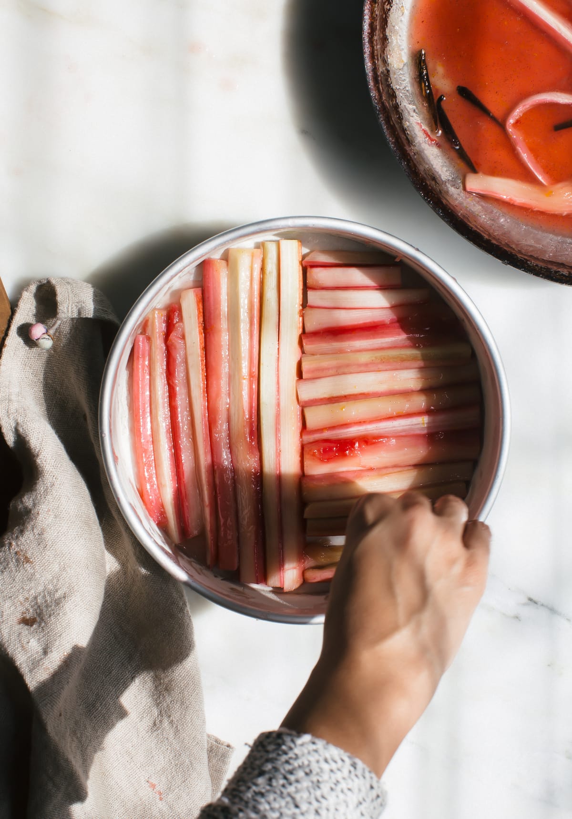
What would you say the width of the sliced rhubarb rib located at <290, 411> is, in cm? No need to be exact. -> 1
Roughly how long would you say the sliced rhubarb rib located at <290, 411> is, in cm? No need to be exact. -> 20
